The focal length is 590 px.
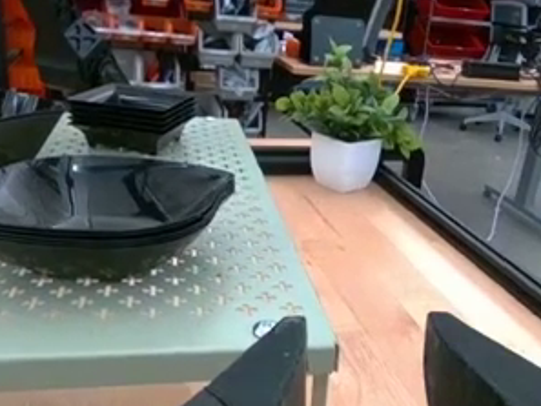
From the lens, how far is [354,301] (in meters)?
0.504

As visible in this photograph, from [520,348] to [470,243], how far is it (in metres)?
0.181

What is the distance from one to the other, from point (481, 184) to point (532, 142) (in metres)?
0.575

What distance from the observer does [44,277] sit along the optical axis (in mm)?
222

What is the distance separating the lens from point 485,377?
7.4 centimetres

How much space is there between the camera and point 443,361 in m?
0.088

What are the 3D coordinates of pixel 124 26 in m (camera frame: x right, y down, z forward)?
(-0.549, -0.667, 2.301)

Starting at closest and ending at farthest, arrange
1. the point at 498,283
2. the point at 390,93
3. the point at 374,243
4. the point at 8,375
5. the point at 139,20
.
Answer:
1. the point at 8,375
2. the point at 498,283
3. the point at 374,243
4. the point at 390,93
5. the point at 139,20

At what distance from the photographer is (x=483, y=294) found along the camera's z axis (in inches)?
20.79

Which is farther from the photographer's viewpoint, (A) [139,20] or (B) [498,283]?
(A) [139,20]

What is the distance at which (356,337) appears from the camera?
44.7cm

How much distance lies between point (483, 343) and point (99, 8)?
2423mm

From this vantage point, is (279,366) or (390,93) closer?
(279,366)

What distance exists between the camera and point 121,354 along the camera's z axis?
179 mm

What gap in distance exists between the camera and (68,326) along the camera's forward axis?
0.621 feet

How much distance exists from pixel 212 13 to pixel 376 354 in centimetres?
209.7

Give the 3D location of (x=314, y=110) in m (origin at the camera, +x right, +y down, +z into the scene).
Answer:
(0.056, -0.115, 0.741)

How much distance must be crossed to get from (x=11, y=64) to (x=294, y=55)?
122.5cm

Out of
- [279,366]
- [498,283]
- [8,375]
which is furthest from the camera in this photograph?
[498,283]

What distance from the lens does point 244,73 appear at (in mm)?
2406

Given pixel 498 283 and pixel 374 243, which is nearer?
pixel 498 283

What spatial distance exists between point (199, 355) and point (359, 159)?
1.912 ft

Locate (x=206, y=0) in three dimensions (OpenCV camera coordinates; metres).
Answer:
(-0.240, -0.773, 2.317)
